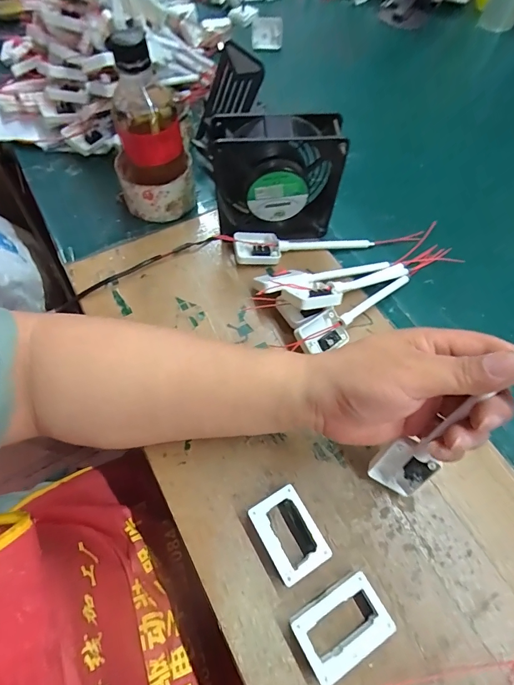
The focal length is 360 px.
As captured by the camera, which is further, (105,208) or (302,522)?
(105,208)

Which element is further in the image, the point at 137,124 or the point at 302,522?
the point at 137,124

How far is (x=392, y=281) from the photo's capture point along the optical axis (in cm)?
38.3

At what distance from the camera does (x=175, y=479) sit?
0.296m

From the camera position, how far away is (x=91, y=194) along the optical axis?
445 mm

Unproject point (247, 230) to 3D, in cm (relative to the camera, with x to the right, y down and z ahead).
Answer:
(-1.0, -12.2, 39.4)

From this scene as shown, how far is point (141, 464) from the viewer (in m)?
0.438

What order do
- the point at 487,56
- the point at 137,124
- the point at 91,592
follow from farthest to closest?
the point at 487,56 → the point at 137,124 → the point at 91,592

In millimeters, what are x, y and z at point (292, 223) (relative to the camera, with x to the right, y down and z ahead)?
(38, -129, 395)

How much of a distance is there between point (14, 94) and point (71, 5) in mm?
141

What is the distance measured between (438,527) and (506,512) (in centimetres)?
5.8

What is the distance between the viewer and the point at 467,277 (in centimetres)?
39.9

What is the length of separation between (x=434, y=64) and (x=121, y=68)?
0.623 metres

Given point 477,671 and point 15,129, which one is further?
point 15,129

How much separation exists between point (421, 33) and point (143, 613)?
3.064 ft

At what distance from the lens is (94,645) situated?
0.258m

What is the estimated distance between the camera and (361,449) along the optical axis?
308 mm

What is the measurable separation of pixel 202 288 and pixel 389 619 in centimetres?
31.5

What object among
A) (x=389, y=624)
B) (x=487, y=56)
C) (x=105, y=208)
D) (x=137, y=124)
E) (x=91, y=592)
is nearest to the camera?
(x=389, y=624)

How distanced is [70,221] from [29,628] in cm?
37.8

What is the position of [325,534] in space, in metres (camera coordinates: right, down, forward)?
(0.053, 0.147, 0.278)

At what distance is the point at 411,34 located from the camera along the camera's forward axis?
0.638 m

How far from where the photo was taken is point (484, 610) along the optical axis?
0.850 ft
